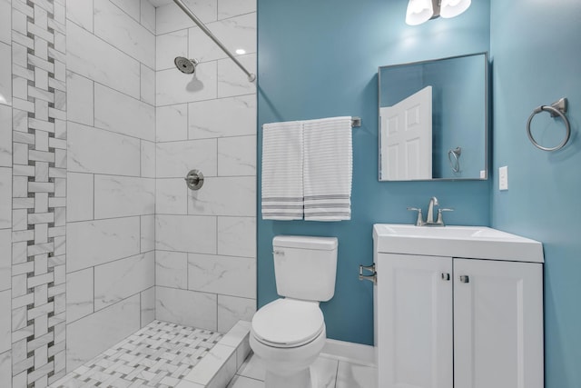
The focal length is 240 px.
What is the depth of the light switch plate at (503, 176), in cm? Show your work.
Edge pixels: (503, 166), (503, 190)
True size ≈ 12.3 cm
Size in pixels = 190 - 166 = 24 px
Depth = focal length × true size / size in pixels = 240 × 12.3 / 24 = 123.0 cm
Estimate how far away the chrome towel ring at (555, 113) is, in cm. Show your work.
Edge pixels: (560, 98), (560, 149)
True size ≈ 17.1 cm
Size in pixels = 149 - 98 = 51 px
Depth = focal length × true size / size in pixels = 240 × 17.1 / 51 = 80.5 cm
